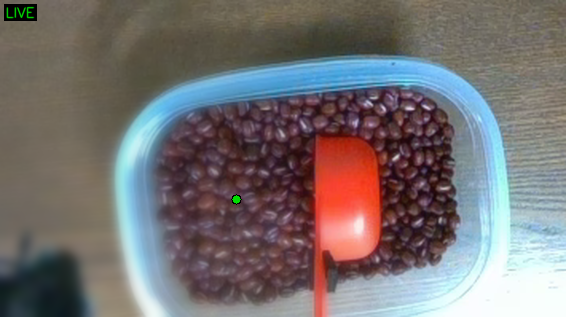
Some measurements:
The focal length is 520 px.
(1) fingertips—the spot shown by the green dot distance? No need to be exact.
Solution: The spot shown by the green dot is 14 cm away.
